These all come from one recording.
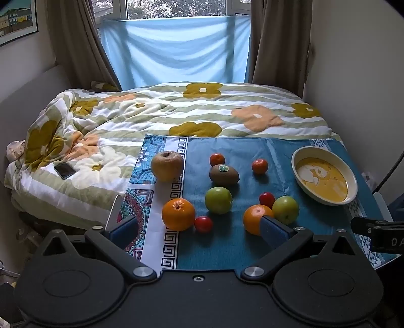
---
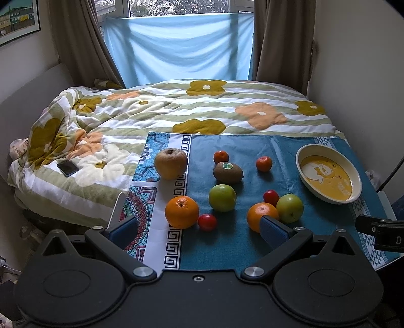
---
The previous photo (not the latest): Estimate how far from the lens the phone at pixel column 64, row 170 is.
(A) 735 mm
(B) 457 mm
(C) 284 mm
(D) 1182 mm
(A)
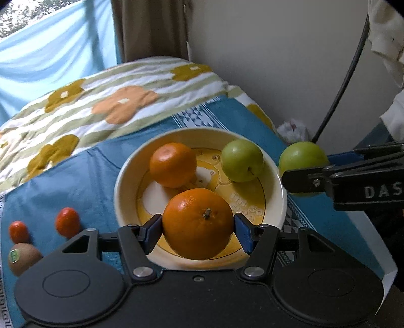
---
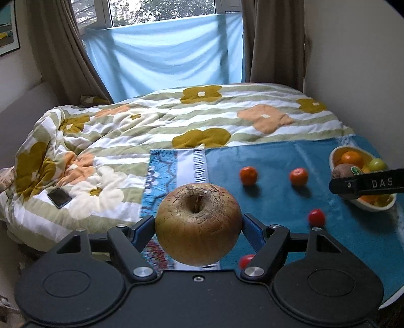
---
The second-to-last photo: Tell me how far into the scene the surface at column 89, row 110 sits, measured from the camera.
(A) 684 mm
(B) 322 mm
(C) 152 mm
(A)
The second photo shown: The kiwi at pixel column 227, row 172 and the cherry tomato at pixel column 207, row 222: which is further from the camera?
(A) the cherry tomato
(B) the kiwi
(B)
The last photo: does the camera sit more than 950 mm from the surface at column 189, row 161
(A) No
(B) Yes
(A)
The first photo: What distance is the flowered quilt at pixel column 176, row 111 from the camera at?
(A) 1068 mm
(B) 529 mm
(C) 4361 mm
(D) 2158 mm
(A)
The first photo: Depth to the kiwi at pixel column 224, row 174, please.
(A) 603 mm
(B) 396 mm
(B)
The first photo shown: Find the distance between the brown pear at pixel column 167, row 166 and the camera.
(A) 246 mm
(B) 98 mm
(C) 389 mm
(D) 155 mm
(C)
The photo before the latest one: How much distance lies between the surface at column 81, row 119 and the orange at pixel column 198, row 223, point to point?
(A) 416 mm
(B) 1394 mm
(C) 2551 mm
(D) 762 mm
(D)
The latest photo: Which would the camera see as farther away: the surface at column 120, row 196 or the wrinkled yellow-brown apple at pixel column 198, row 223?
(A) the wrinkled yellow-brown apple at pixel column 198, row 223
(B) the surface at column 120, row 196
(B)
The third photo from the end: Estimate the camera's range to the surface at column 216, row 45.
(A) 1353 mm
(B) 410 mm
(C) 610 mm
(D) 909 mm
(A)
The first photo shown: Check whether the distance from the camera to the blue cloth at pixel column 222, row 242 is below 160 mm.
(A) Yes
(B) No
(B)
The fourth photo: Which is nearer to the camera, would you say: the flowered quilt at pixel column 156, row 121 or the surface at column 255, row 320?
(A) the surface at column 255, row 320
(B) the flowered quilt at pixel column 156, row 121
(A)
